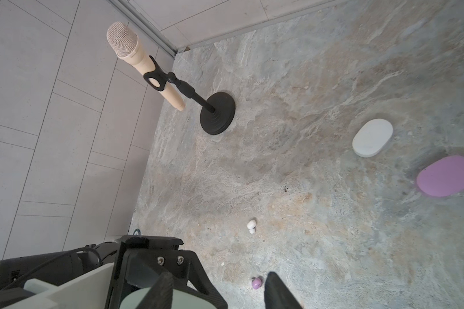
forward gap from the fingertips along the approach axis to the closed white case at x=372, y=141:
23.5 centimetres
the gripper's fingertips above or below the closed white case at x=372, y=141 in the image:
below
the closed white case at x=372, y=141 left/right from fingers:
24.8 centimetres to the right
